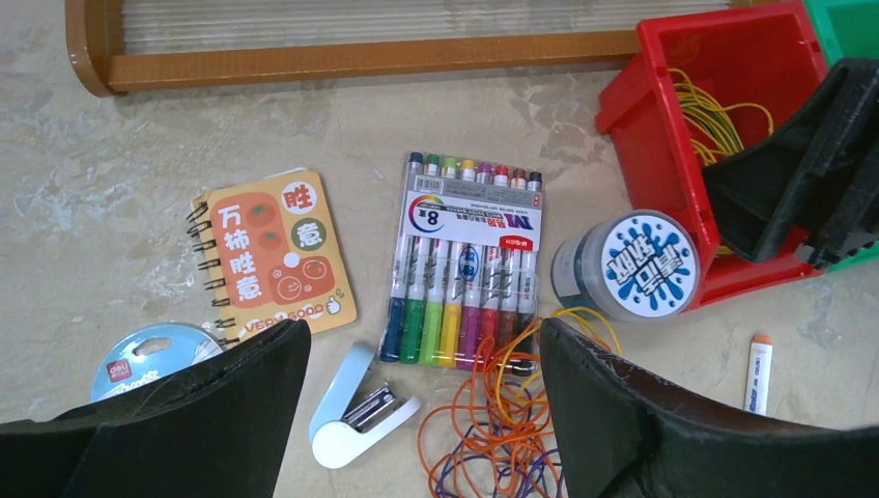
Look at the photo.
The red bin at (x=745, y=51) is where the marker pack at (x=462, y=301) has to end up. Which way does it move, left or right? -> right
If the robot picked up the red bin at (x=745, y=51), which horizontal direction would it need to carry it to reach the white stapler at (x=346, y=433)? -> left
The marker pack at (x=462, y=301) won't move. To reach it, does the orange notebook at (x=260, y=222) go up or down in the image? -> down
